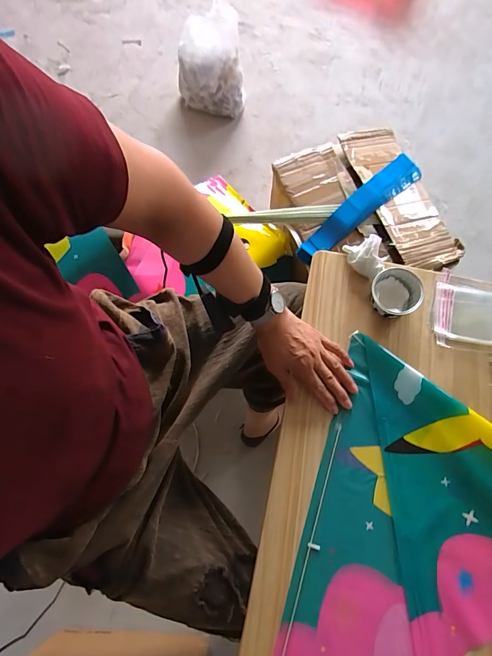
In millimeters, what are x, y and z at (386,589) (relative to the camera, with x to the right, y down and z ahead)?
(203, 380, 460)

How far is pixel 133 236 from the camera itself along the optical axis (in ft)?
3.31

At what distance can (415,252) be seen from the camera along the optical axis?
0.91 m

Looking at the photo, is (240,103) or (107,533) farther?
(240,103)

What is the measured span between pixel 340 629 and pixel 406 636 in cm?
9.2

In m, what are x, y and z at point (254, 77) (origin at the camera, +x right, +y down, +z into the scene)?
(0.039, -0.972, 1.674)

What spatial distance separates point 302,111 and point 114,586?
170.0cm

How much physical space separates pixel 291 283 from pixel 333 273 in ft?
0.25

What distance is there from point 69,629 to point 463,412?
3.631ft

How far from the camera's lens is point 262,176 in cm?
146.6

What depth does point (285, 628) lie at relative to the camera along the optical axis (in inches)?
17.47

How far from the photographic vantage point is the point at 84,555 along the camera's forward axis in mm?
423

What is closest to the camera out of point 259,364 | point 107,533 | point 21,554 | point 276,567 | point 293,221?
point 21,554

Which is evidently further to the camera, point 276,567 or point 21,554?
point 276,567

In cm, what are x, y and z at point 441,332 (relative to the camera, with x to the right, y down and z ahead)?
(32.7, 1.9, 60.8)

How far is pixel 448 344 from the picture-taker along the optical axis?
607mm

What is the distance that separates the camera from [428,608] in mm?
447

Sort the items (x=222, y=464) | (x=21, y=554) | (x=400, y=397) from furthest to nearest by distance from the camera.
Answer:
(x=222, y=464) → (x=400, y=397) → (x=21, y=554)

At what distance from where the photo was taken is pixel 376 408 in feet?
1.85

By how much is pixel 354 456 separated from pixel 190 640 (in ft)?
2.44

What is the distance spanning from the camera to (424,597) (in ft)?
1.49

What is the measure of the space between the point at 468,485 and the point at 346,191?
0.73 m

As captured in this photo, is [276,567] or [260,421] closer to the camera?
[276,567]
